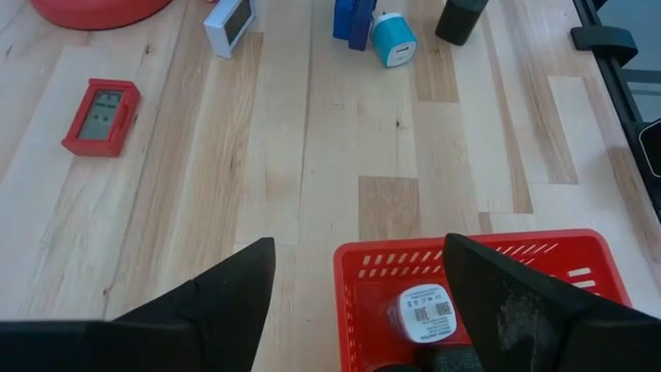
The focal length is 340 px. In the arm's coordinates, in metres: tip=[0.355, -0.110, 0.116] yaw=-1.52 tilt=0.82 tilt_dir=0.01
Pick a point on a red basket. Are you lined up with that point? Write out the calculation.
Red basket: pixel (382, 268)
Spot straight below the gripper: (348, 287)
Gap right in the picture ≈ 0.023 m
Gap up in the picture ≈ 0.017 m
Picture right, in the arm's axes = (cos(yaw), sin(yaw)) = (cos(-1.52), sin(-1.52)) = (0.051, -0.999)
Picture up, in the arm's axes = (-sin(yaw), cos(yaw)) = (0.999, 0.051)
Move = gap right · picture right + gap up · picture up = 0.023 · (0.051, -0.999) + 0.017 · (0.999, 0.051) = (0.018, -0.022) m
Goal = tip + move = (0.355, -0.110) + (0.018, -0.022) = (0.373, -0.132) m
Length of the move = √(0.018² + (-0.022)²) = 0.028 m
Lined up (within 0.02 m)? 0.028 ≥ 0.02, so no
